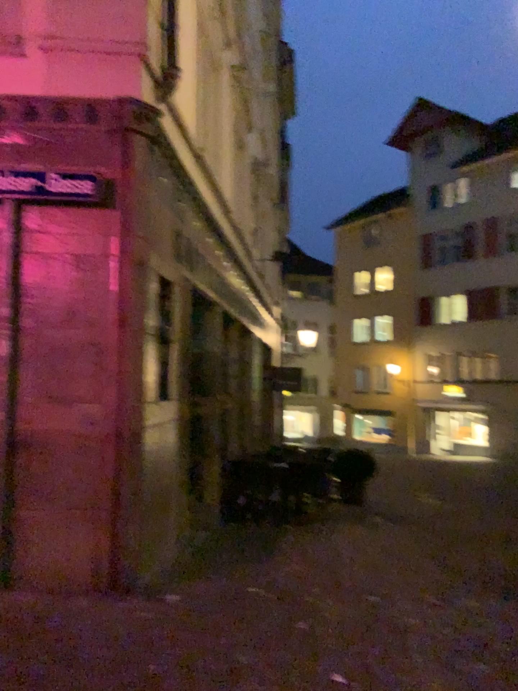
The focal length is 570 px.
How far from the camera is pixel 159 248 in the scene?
424 centimetres

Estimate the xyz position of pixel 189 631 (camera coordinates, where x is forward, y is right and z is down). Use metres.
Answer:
(3.19, -0.38, 1.63)

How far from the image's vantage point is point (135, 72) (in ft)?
14.1

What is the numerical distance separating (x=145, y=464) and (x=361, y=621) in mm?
1741

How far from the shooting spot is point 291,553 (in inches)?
181

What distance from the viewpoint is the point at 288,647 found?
3.01 metres

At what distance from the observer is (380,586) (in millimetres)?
4047

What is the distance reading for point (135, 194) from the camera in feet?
13.7

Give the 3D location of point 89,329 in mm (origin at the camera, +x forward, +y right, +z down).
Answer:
(4027, -1185, -61)

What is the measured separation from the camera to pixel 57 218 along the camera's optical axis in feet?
13.1

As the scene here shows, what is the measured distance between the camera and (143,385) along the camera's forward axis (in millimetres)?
4043

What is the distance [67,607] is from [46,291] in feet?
6.72

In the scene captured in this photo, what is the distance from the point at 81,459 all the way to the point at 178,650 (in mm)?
1532

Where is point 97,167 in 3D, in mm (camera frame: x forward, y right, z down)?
(4078, -1143, -1212)

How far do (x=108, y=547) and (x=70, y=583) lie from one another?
0.31 metres

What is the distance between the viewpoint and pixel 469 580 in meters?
4.14

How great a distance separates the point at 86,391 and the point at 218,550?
1701 mm

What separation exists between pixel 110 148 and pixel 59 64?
2.43ft
